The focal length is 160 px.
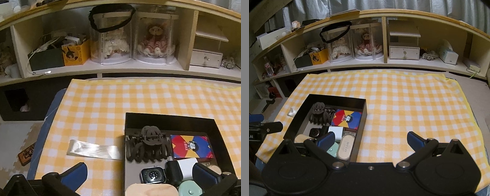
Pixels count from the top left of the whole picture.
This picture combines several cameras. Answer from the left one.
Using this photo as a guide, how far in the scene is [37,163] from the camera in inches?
11.10

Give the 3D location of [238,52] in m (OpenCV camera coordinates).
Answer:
(0.632, -0.291, 0.684)

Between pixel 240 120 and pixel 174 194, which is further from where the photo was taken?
pixel 240 120

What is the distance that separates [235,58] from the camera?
2.314 feet

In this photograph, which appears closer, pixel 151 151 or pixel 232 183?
pixel 232 183

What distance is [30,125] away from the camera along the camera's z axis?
756 mm

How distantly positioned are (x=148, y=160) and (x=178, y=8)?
1.926 ft

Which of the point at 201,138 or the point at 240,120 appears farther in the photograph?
the point at 240,120

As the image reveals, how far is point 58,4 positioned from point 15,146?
64.5cm

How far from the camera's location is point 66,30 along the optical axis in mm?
732

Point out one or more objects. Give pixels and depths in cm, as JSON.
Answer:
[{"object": "checked cloth", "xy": [161, 98], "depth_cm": 44.3}]

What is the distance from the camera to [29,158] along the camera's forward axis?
564mm

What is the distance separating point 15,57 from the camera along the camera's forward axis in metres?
0.673

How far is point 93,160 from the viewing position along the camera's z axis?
29.1 cm

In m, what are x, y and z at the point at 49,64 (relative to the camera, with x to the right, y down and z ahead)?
(-0.312, -0.159, 0.652)

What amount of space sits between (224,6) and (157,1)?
0.538m

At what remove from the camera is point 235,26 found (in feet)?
2.143

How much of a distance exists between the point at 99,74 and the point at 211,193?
590mm
